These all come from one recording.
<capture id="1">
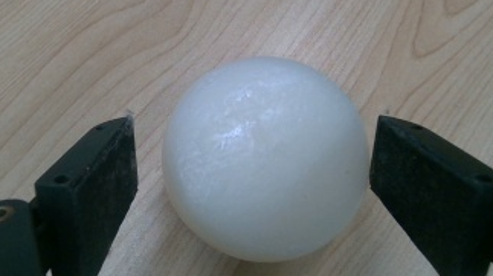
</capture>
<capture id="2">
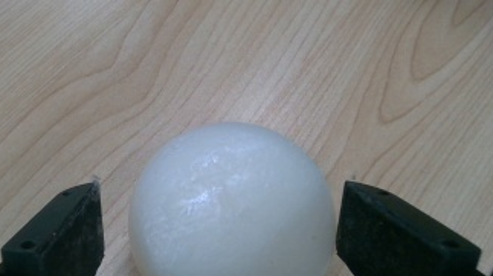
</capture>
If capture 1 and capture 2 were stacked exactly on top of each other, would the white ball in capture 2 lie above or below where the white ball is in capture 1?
below
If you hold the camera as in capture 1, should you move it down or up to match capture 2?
up
